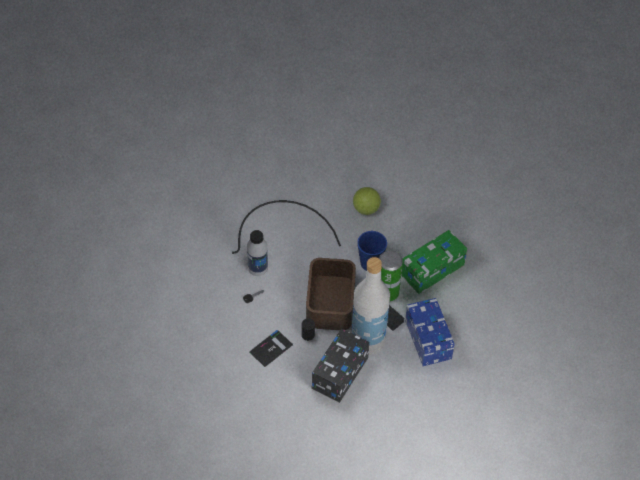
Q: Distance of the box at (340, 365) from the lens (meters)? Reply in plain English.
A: 2.91 meters from the camera.
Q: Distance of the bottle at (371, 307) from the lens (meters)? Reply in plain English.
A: 2.86 meters from the camera.
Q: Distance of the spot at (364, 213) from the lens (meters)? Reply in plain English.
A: 3.20 meters from the camera.
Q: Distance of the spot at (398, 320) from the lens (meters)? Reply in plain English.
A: 3.04 meters from the camera.
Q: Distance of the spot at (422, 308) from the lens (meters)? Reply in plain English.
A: 3.00 meters from the camera.
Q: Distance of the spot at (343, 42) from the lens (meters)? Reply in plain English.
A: 3.56 meters from the camera.
